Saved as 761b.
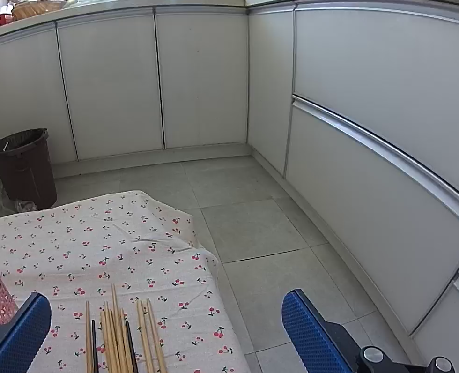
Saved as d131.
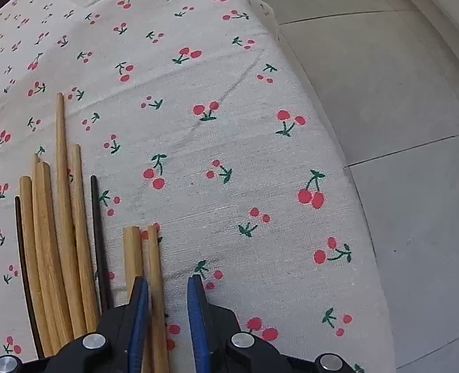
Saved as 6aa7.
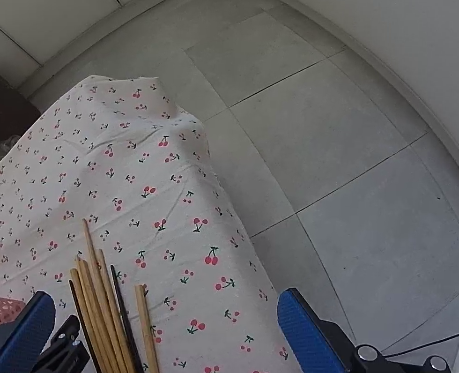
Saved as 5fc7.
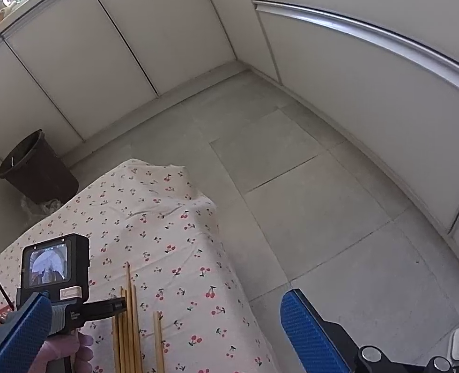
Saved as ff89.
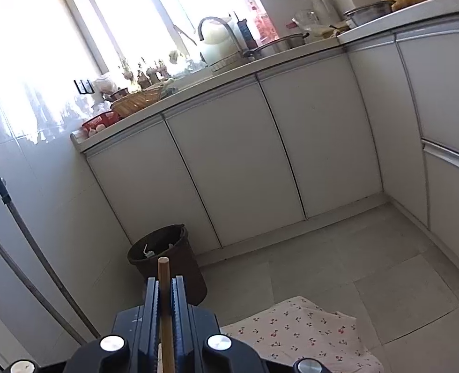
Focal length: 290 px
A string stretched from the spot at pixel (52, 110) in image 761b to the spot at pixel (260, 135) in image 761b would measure 91 centimetres.
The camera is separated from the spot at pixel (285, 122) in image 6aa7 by 61 centimetres.
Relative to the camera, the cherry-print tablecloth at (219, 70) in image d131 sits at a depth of 15 centimetres.
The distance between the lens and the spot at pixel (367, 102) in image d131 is 42 centimetres.
